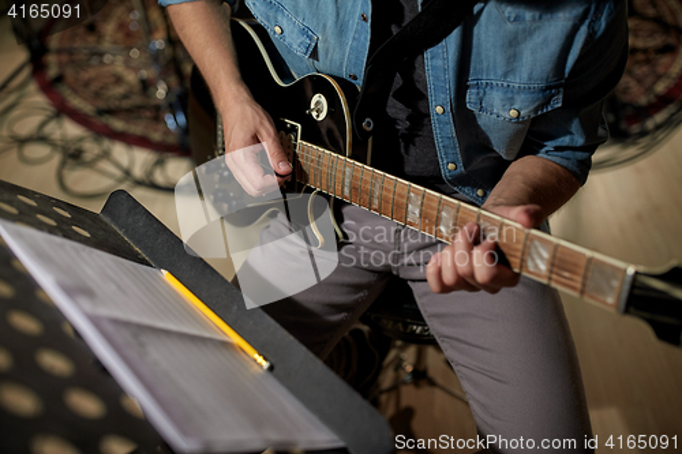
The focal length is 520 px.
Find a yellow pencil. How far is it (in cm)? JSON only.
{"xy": [217, 321], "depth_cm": 50.9}
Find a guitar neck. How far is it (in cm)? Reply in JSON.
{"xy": [454, 216], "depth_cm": 61.8}
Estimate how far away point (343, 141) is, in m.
0.752
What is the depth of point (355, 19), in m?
0.767
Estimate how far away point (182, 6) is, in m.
0.920
